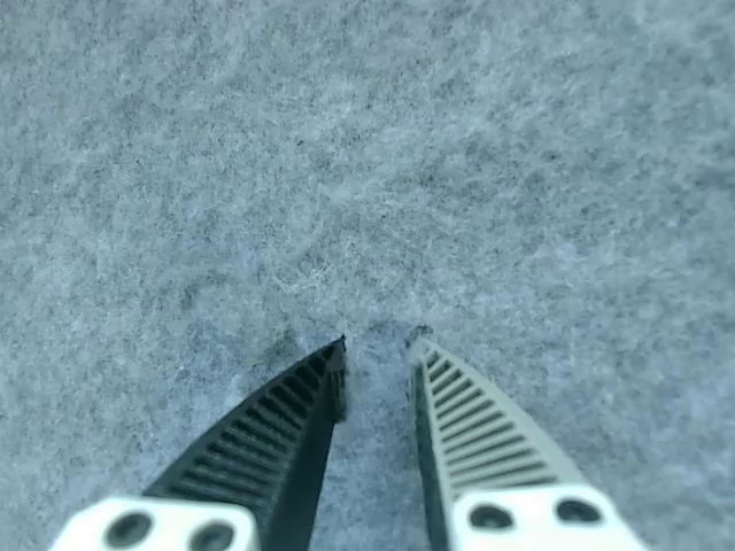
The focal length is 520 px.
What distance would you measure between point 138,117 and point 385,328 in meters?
0.105

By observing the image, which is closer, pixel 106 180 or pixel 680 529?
pixel 680 529

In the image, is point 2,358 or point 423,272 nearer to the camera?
point 423,272

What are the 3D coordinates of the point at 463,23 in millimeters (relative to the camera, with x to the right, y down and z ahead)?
(23, -59, 123)

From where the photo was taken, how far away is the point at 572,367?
0.372 ft

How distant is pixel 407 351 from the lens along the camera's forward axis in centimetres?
12.8

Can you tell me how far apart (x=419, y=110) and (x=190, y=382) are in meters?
0.102

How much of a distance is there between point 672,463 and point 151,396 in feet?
0.462

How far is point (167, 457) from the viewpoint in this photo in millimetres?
160

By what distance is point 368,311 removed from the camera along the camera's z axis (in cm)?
13.3

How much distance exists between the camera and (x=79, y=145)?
0.572ft

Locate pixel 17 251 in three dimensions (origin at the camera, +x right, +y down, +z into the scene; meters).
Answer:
(-0.126, -0.008, 0.187)

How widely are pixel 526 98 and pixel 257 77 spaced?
2.92 inches

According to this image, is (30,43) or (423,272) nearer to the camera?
(423,272)

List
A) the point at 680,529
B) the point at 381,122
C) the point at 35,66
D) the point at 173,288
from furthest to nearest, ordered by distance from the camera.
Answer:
1. the point at 35,66
2. the point at 173,288
3. the point at 381,122
4. the point at 680,529

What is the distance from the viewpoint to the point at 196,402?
0.154 m

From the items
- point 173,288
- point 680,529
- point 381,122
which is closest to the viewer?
point 680,529

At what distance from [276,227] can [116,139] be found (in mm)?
68

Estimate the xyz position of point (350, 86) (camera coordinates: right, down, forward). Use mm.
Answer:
(-4, -49, 135)

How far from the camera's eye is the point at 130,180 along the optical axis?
165mm

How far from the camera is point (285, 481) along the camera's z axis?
0.270 feet

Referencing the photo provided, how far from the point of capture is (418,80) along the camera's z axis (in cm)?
12.7

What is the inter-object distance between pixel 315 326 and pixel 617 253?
0.075m
